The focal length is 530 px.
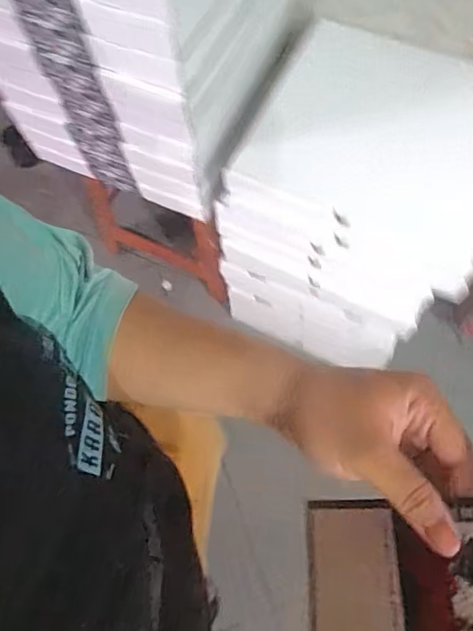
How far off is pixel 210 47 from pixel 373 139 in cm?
42.2

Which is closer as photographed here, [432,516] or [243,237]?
[432,516]

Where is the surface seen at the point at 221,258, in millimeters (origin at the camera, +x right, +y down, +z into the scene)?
(-29, -115, 994)

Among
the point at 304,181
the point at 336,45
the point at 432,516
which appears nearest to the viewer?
the point at 432,516

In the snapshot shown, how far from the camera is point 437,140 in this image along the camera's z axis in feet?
3.021

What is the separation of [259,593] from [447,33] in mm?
1100

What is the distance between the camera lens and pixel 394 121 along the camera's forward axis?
3.028ft

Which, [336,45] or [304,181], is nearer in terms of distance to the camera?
[336,45]

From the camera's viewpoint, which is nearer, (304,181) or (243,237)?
(243,237)

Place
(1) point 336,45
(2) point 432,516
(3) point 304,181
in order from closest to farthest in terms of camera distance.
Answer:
(2) point 432,516
(1) point 336,45
(3) point 304,181

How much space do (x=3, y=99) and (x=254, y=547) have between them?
3.282ft

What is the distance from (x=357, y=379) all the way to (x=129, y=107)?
54.2 centimetres

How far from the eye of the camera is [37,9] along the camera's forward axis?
1.855 ft

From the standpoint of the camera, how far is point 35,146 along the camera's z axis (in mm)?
906

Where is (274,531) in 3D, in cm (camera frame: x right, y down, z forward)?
(7.8, 43.4, 119.2)

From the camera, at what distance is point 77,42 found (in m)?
0.593

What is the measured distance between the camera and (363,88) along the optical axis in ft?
2.938

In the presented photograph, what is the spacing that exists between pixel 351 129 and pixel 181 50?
482 millimetres

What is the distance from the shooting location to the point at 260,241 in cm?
89.2

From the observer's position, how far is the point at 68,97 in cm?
71.6

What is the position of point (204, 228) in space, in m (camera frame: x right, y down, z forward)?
(-0.085, -0.241, 1.386)

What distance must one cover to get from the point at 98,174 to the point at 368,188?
1.674 ft

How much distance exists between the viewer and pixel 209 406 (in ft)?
1.059
